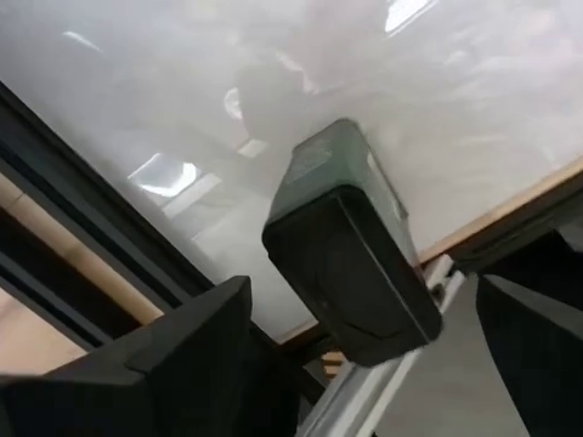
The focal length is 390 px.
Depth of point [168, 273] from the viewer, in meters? Around 0.20 m.
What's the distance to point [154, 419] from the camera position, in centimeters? Approximately 6 cm.
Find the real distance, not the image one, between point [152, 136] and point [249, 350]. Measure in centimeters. 12 cm
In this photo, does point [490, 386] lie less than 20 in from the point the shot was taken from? yes
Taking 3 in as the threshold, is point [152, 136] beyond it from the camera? yes
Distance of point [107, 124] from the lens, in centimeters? I'd estimate 18 cm.
